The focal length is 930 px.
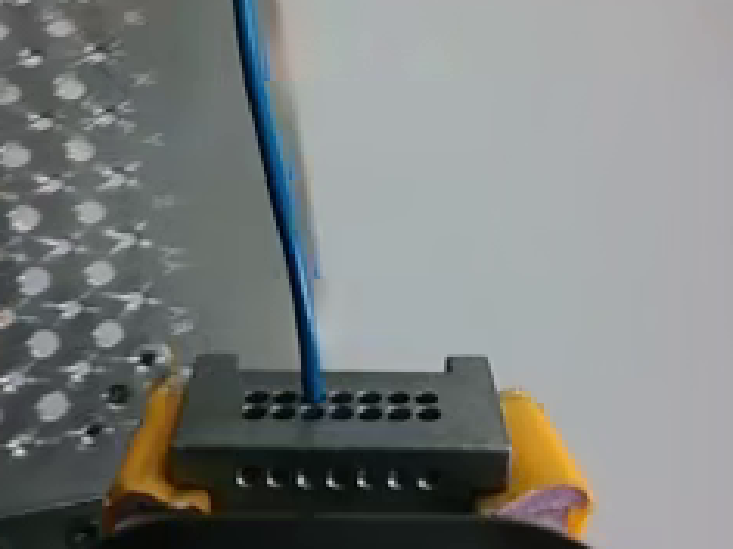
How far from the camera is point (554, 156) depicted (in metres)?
0.350

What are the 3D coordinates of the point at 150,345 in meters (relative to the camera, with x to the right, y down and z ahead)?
(-0.070, 0.023, 0.299)

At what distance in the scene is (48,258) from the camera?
0.291 m

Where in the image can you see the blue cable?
(265, 162)

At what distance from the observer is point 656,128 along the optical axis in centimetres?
36.3

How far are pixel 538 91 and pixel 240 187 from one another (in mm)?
119

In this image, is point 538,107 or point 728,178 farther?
point 728,178

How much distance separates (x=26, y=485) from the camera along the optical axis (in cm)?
28.6

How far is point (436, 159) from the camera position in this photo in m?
0.336

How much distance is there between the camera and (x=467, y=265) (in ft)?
1.110

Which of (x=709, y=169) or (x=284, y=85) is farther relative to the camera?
(x=709, y=169)

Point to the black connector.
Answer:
[340,410]

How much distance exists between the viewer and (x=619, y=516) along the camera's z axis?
358 mm

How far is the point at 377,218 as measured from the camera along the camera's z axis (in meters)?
0.329

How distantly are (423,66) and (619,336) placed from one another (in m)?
0.125

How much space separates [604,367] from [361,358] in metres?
0.094

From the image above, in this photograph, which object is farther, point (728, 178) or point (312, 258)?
point (728, 178)

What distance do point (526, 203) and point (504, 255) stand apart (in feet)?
0.070

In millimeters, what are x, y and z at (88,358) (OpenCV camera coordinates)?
(-88, 27, 293)
